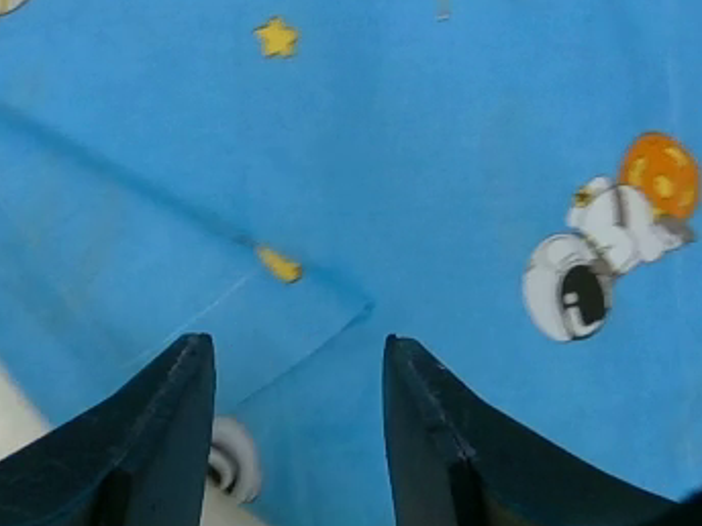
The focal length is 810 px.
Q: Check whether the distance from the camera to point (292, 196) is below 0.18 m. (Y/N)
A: N
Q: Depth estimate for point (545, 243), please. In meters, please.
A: 0.273 m
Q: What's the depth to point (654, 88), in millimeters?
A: 285 mm
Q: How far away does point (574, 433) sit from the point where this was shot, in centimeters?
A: 27.8 cm
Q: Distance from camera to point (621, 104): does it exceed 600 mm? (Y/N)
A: N
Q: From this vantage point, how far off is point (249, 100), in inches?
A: 9.4 in
